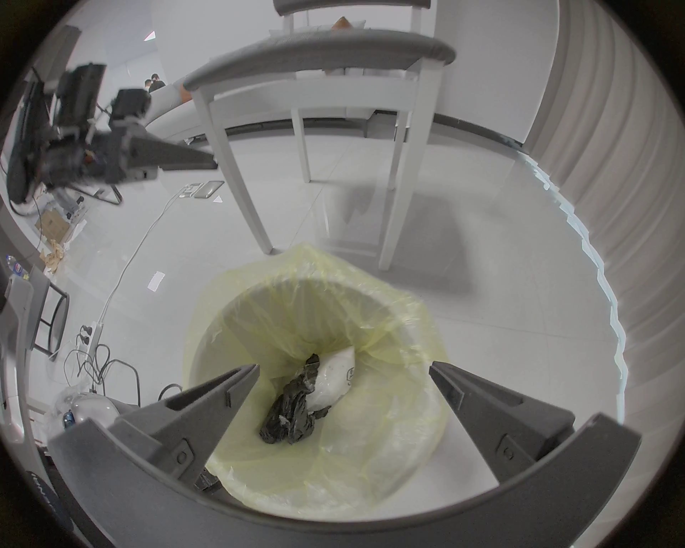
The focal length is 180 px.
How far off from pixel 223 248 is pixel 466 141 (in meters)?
1.711

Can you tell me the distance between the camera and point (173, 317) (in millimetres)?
409

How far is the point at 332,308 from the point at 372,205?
0.504 meters

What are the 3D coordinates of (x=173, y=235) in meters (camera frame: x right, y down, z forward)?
(-0.694, -0.162, 0.586)

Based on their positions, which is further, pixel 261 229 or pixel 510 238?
pixel 510 238

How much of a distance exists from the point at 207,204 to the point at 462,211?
3.452 feet

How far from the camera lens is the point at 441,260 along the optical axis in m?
0.483

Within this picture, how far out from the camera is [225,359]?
0.161 metres

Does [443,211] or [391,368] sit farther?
[443,211]

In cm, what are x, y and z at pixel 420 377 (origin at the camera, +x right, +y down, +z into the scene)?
(6.7, 8.8, 13.9)

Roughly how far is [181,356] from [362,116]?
1.304m

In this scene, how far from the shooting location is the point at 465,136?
1.114 meters

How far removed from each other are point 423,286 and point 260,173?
847 mm

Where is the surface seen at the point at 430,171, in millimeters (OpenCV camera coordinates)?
(413, -481, 749)

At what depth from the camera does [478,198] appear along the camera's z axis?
0.649 m

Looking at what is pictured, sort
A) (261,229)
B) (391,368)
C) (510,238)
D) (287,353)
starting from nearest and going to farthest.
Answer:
(391,368), (287,353), (261,229), (510,238)

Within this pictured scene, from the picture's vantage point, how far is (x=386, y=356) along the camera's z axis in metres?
0.190

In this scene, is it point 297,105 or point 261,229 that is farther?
point 261,229

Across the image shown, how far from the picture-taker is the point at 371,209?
1.968ft

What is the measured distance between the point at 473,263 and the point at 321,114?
110.9cm

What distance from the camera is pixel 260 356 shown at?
0.680ft

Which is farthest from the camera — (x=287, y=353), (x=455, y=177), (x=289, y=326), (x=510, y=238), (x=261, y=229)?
(x=455, y=177)

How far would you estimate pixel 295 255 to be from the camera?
0.213 meters
